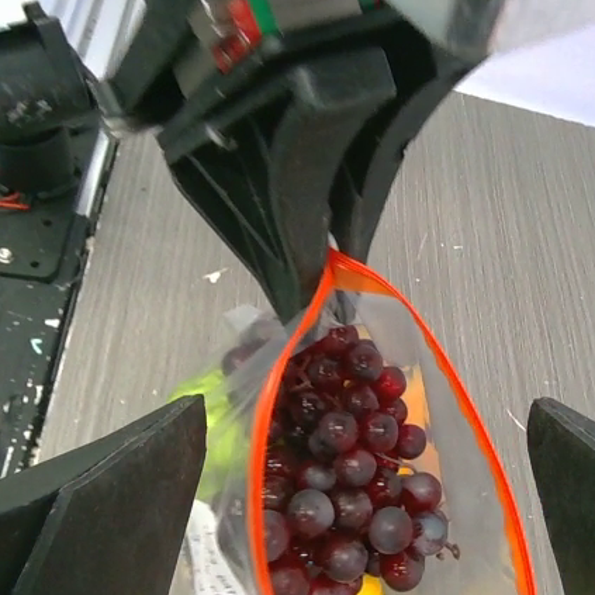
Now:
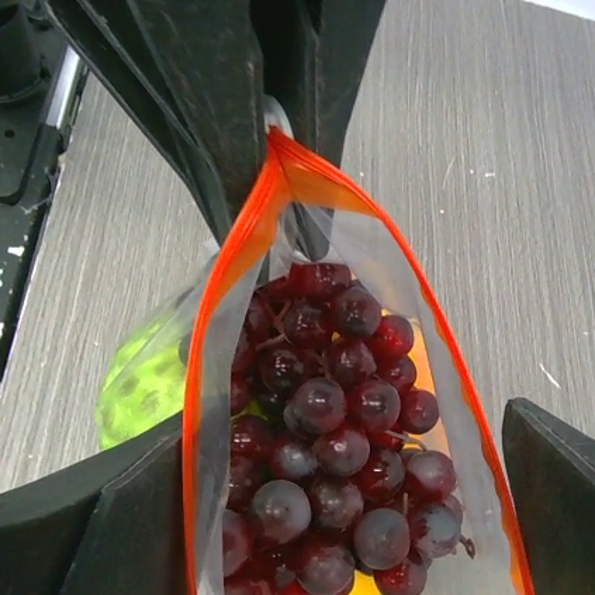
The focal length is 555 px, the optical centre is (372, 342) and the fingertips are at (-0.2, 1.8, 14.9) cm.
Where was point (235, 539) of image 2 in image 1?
[279, 531]
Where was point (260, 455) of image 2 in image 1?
[290, 475]
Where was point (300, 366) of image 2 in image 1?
[322, 404]
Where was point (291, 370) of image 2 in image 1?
[315, 408]
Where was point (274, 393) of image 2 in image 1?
[299, 427]
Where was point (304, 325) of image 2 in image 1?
[324, 374]
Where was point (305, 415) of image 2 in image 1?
[328, 438]
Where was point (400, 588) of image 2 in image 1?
[402, 579]
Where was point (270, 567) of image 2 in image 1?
[302, 561]
